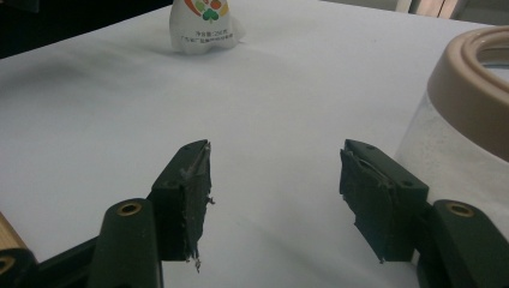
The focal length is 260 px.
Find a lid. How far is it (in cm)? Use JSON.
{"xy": [467, 91], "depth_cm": 8.2}
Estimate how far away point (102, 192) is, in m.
0.17
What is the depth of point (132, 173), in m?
0.18
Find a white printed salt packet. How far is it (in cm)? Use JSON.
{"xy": [205, 28], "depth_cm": 28.0}
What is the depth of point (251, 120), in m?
0.22
